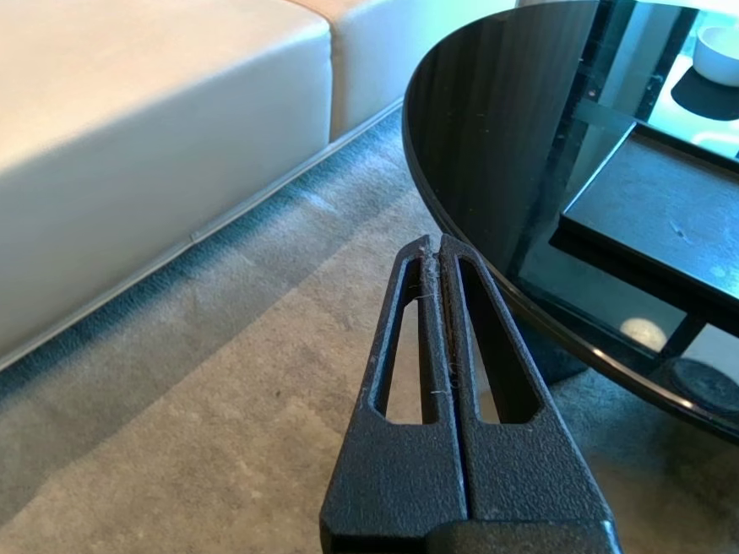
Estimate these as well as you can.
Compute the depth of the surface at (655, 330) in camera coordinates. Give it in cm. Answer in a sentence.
Seen from the camera, the surface at (655, 330) lies at a depth of 47.2 cm.

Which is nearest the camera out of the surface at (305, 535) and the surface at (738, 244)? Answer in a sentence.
Between the surface at (305, 535) and the surface at (738, 244), the one more in the foreground is the surface at (738, 244).

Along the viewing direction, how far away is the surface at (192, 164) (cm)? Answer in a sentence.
The surface at (192, 164) is at a depth of 88.3 cm.

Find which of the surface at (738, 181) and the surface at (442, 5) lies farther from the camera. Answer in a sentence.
Of the surface at (738, 181) and the surface at (442, 5), the more remote from the camera is the surface at (442, 5).

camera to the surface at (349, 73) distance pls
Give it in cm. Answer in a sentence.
The surface at (349, 73) sits 112.5 cm from the camera.

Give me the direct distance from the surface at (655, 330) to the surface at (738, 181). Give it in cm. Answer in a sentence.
The Euclidean distance from the surface at (655, 330) to the surface at (738, 181) measures 28.5 cm.

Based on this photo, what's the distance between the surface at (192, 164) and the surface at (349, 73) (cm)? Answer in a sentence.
From the surface at (192, 164) to the surface at (349, 73) it is 41.2 cm.

